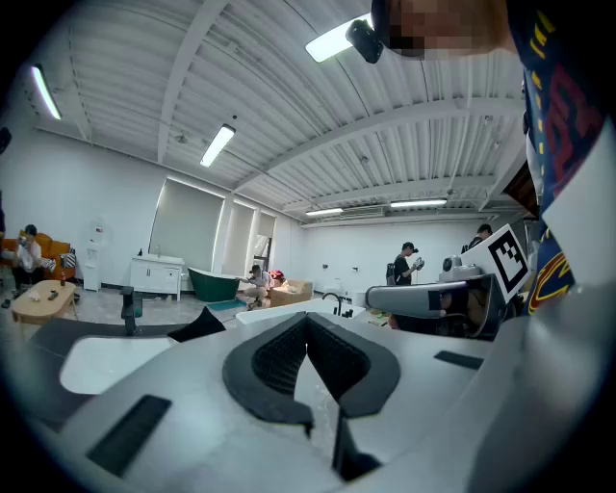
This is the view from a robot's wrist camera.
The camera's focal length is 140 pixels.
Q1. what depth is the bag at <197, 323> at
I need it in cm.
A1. The camera sees the bag at <197, 323> at a depth of 51.2 centimetres.

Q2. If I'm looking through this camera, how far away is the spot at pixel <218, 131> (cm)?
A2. From the lens, the spot at pixel <218, 131> is about 143.9 centimetres away.

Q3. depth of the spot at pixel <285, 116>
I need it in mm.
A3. The spot at pixel <285, 116> is at a depth of 1553 millimetres.

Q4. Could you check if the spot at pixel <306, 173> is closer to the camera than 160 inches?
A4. yes

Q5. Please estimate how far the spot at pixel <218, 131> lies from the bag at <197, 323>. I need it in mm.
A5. The distance from the spot at pixel <218, 131> to the bag at <197, 323> is 2135 millimetres.

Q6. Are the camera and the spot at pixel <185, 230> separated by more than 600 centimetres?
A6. no

